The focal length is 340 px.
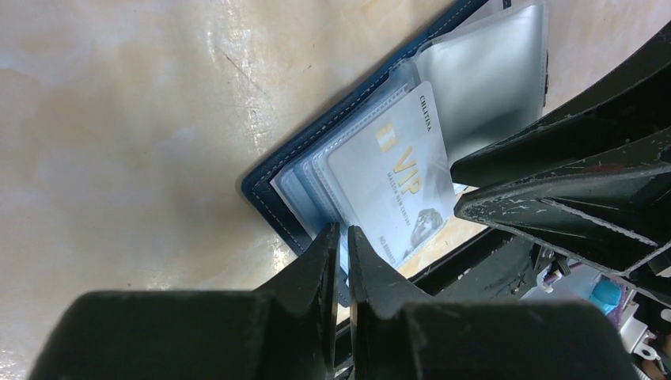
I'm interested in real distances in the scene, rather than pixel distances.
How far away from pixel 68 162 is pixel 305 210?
0.07m

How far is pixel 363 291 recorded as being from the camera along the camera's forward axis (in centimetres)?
8.0

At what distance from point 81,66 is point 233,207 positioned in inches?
2.39

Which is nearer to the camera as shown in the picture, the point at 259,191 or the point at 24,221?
the point at 24,221

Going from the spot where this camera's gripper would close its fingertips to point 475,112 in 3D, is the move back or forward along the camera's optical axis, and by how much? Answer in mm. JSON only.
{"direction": "forward", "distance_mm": 19}

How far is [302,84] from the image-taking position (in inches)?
4.81

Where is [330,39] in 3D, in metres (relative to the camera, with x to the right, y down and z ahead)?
(-0.004, -0.054, 0.122)

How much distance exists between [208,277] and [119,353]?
106 millimetres

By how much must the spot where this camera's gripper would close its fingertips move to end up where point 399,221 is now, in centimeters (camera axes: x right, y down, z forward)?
(2.9, -0.4, 1.8)

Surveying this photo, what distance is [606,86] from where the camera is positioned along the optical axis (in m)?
0.15

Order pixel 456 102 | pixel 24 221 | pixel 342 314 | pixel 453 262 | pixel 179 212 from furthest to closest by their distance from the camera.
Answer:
pixel 453 262
pixel 342 314
pixel 456 102
pixel 179 212
pixel 24 221

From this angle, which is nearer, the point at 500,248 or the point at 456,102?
the point at 456,102

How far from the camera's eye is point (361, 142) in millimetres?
132

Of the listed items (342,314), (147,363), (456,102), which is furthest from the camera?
(342,314)

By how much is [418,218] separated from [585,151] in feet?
0.27

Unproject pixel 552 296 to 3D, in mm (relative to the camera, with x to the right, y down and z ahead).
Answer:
(314, 158, 502)

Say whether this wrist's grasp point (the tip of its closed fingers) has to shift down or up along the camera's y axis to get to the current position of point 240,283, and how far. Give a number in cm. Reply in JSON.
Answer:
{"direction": "down", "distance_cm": 1.9}

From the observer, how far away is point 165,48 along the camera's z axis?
3.65 inches

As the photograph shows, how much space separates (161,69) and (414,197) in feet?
0.39

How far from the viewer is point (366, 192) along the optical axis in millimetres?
146

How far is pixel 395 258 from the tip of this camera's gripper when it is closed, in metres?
0.04

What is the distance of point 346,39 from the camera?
126mm

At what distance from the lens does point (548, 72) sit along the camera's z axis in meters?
0.23

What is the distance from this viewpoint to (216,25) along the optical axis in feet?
0.32

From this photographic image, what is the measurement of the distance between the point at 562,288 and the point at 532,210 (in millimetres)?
477

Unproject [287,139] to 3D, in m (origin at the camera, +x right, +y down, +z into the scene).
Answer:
(-0.020, -0.019, 0.127)

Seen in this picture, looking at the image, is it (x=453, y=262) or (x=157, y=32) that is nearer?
(x=157, y=32)
